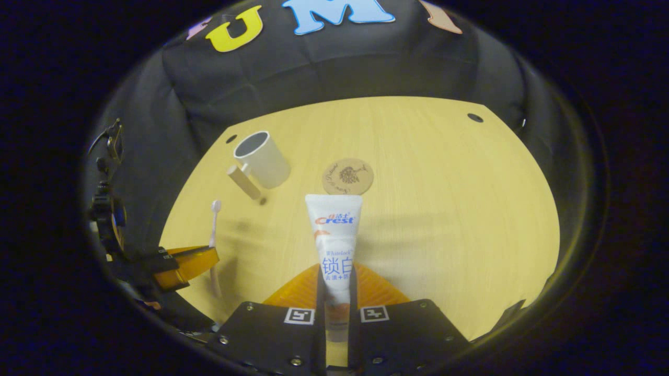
Which of these two is further from the camera: the cup at [264, 159], the surface at [258, 127]?
[A] the surface at [258, 127]
[B] the cup at [264, 159]
Answer: [A]
Depth estimate for the coaster at [347, 176], please.
[A] 1414 mm
[B] 142 mm
[C] 657 mm
[D] 305 mm
Answer: [D]
How much further from the lens than the white toothpaste tube at [335, 237] is the surface at [414, 137]?
[A] 623 mm
[B] 219 mm
[C] 369 mm
Answer: [B]
How far is the surface at [411, 99] from where the picture was taken?
[A] 1066 mm
[B] 438 mm
[C] 683 mm
Answer: [B]
